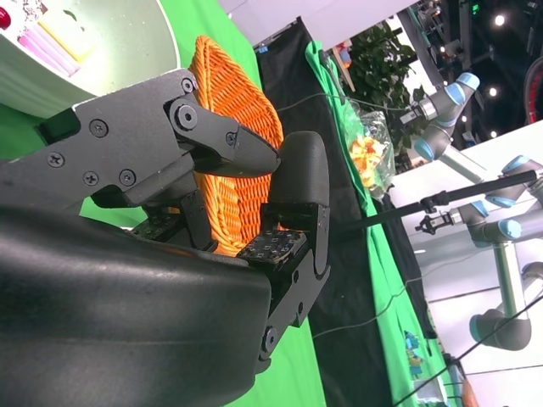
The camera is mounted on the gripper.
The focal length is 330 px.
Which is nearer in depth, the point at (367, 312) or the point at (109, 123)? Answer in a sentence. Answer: Looking at the point at (367, 312) and the point at (109, 123), what sits nearer the lens is the point at (109, 123).
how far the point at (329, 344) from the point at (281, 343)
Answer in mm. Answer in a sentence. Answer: The point at (281, 343) lies at a distance from the point at (329, 344) of about 372mm.
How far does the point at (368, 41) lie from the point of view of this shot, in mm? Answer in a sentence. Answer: The distance from the camera to the point at (368, 41) is 4311mm.
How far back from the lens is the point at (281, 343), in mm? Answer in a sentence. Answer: From where the picture was taken, the point at (281, 343) is about 458mm away.
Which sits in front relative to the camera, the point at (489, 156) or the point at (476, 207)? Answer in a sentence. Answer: Of the point at (489, 156) and the point at (476, 207), the one in front from the camera's view is the point at (476, 207).
